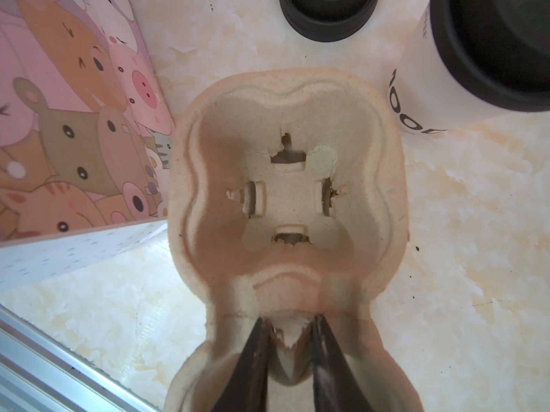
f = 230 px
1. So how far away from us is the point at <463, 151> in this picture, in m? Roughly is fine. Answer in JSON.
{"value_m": 0.19}
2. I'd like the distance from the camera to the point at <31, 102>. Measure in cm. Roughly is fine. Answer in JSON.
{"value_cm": 9}
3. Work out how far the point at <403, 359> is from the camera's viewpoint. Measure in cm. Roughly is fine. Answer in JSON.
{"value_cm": 21}
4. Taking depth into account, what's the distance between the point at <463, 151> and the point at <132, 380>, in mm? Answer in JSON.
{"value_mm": 369}
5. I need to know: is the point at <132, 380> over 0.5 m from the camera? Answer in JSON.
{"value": false}
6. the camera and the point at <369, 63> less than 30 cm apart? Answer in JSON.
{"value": true}
